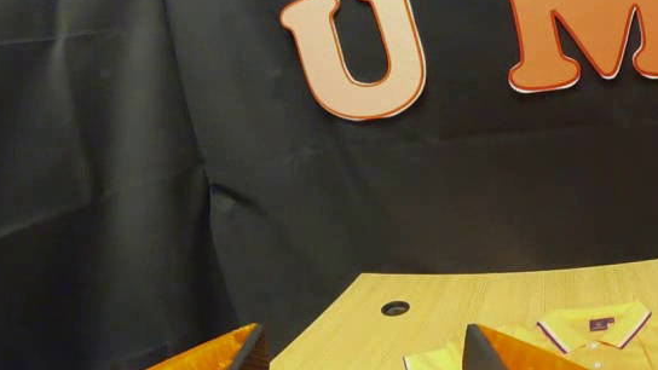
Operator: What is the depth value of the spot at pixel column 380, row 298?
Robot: I'd say 30.3 in.
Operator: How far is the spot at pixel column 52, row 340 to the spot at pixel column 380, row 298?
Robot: My estimate is 28.5 in.
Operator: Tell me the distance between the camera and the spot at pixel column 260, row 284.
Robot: Close to 38.5 in.
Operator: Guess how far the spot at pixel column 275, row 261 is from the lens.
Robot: Estimated at 37.5 in.
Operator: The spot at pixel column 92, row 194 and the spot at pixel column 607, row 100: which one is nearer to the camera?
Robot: The spot at pixel column 607, row 100 is closer.
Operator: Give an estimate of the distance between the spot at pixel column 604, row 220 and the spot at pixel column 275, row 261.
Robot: 29.7 in
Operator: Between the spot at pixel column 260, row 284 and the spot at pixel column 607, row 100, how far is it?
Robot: ~36.2 in
